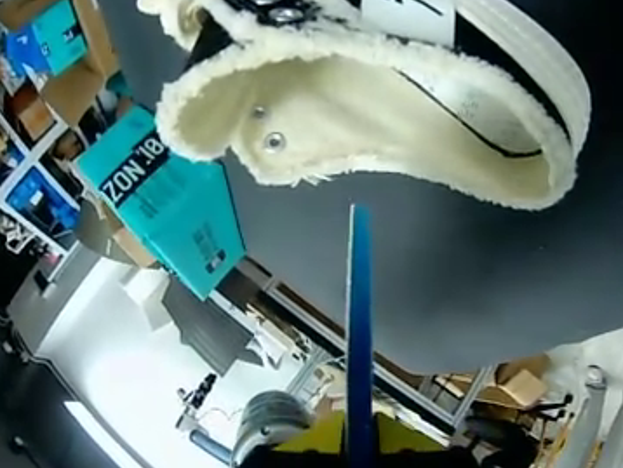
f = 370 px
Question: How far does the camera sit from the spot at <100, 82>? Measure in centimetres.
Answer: 128.6 centimetres

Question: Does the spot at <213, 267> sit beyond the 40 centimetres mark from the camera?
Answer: yes

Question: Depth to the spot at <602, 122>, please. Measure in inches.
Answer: 5.0 inches

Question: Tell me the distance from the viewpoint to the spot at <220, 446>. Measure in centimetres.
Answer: 150.2 centimetres

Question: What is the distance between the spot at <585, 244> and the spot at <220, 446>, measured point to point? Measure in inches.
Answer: 69.6 inches

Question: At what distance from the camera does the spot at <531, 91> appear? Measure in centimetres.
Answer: 11.1 centimetres

